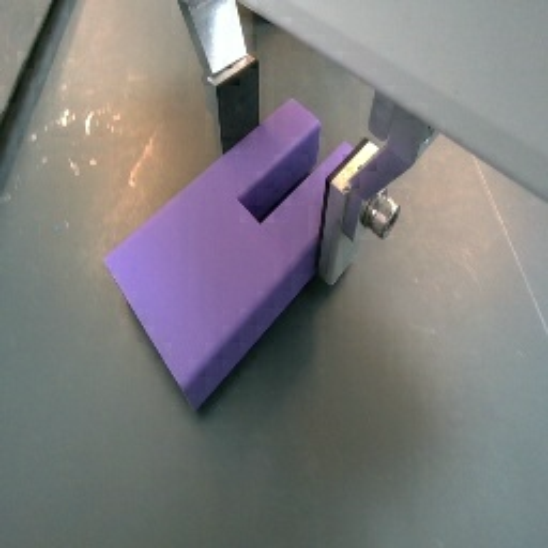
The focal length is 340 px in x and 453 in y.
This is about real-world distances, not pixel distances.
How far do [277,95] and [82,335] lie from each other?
0.141 m

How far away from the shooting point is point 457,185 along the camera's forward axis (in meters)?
0.166

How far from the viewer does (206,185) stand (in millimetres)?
145

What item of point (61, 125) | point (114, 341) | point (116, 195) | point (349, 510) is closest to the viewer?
point (349, 510)

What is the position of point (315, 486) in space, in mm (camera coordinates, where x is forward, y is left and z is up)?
(111, -16, -53)

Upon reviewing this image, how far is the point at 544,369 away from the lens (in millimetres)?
126

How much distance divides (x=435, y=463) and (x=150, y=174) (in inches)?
6.18

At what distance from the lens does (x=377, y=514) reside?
0.107m

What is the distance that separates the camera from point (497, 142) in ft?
0.198

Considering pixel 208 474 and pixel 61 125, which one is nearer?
pixel 208 474

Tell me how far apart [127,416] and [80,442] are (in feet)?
0.055

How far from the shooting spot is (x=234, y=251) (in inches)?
5.11

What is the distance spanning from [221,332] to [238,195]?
0.048 metres

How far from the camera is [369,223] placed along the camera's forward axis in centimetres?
11.6

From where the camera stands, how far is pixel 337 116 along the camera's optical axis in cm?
18.8

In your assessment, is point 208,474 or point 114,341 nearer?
point 208,474

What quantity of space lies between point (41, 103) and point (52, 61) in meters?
0.033

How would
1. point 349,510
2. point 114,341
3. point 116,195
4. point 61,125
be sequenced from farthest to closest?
point 61,125 > point 116,195 > point 114,341 > point 349,510

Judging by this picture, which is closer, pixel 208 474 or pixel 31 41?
pixel 208 474

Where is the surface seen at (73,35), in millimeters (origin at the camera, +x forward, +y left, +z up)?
(225, 132, 122)

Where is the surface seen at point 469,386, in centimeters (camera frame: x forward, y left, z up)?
(12.4, -7.6, -3.2)

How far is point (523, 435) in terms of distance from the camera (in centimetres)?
11.7

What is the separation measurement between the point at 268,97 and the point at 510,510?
17.9cm
